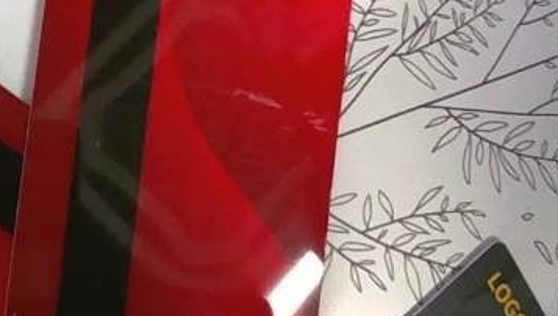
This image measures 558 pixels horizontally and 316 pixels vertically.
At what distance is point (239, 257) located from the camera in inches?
4.70

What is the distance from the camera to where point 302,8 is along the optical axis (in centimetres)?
12.5

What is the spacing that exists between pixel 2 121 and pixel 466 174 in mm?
89

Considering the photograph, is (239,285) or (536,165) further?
(536,165)

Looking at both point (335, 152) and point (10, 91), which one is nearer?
point (10, 91)

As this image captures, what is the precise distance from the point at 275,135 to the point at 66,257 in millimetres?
41

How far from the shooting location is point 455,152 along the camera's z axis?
0.456 ft

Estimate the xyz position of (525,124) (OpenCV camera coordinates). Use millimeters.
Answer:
(54, -7, 146)

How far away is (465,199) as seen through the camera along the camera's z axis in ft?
0.458

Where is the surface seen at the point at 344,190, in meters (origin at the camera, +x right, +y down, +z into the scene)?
(0.013, 0.006, 0.129)

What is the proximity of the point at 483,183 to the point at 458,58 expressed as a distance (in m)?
0.027

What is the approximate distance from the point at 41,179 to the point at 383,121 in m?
0.064

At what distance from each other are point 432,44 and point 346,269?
4.9 cm

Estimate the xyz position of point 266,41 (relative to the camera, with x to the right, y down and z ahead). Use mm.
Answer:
(-2, -21, 123)

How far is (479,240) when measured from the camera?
14.1cm

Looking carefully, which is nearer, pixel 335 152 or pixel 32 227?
pixel 32 227

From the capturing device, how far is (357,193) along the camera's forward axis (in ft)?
0.428

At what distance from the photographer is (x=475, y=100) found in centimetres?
14.1

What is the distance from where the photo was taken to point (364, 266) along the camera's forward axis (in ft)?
0.429

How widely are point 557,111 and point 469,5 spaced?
3.2 cm

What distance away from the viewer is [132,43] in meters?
0.113
